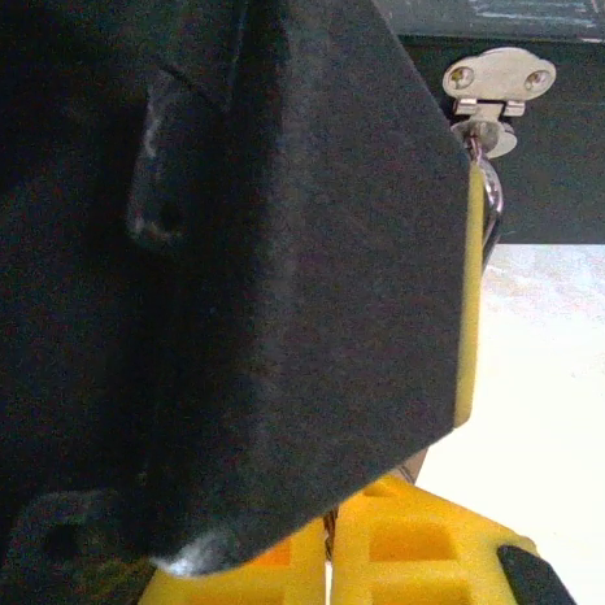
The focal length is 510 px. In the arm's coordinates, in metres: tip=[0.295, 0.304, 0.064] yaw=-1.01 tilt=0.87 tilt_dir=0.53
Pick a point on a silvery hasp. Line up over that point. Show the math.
Silvery hasp: at (500, 79)
Where the gripper would land: (325, 491)
Offset right in the image ≈ 0.036 m
Offset up in the image ≈ 0.078 m
Image right, in the arm's axes = (cos(yaw), sin(yaw)) = (cos(-1.01), sin(-1.01)) = (0.532, -0.847)
Image up, in the arm's axes = (-sin(yaw), cos(yaw)) = (0.847, 0.532)
Move = offset right · image right + offset up · image up = 0.036 · (0.532, -0.847) + 0.078 · (0.847, 0.532) = (0.085, 0.011) m
Goal = tip + move = (0.295, 0.304) + (0.085, 0.011) = (0.380, 0.315) m
Length of the move = √(0.085² + 0.011²) = 0.086 m
Lined up before the move (within 0.02 m)? 0.086 ≥ 0.02, so no
